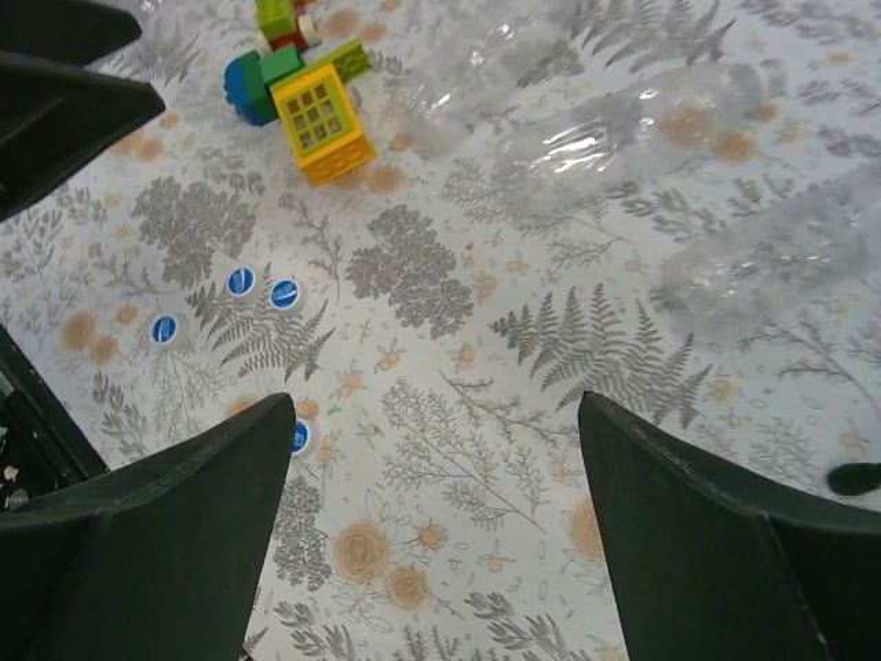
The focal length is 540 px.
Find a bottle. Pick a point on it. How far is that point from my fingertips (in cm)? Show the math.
Where the fingertips would meet: at (435, 406), depth: about 14.9 cm
Bottle: at (638, 134), depth: about 43.2 cm
Forward = object depth - fingertip depth = 43.2 - 14.9 = 28.3 cm
Right of the fingertips: about 16.0 cm
Down from the fingertips: about -18.2 cm
Distance = sqrt(forward^2 + right^2 + down^2) = sqrt(28.3^2 + 16.0^2 + (-18.2)^2) = 37.3 cm
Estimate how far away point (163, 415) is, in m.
0.47
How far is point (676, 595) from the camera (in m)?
0.09
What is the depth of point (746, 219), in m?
0.39
